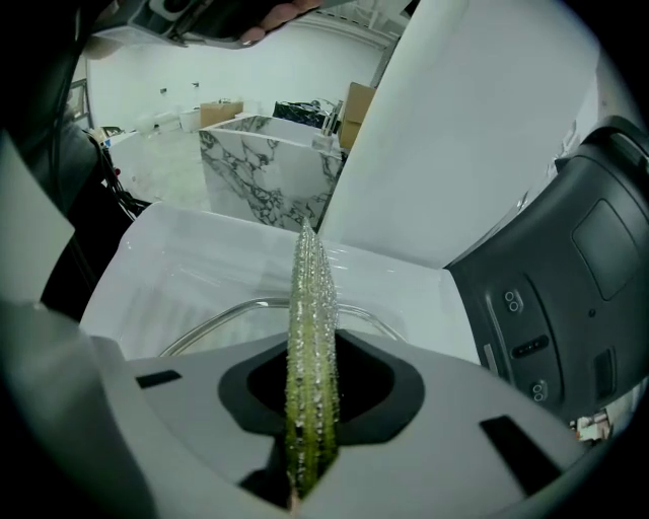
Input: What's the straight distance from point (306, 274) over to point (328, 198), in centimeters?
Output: 48.6
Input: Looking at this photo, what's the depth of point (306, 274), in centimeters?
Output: 8.7
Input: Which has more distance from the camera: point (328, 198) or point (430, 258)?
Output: point (328, 198)
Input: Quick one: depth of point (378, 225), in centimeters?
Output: 22.5
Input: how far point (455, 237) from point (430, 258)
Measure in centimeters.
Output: 6.5
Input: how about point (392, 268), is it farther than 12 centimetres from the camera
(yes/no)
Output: yes
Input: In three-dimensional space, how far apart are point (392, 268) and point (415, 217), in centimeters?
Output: 8.2
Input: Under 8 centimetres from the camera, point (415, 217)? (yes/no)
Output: no
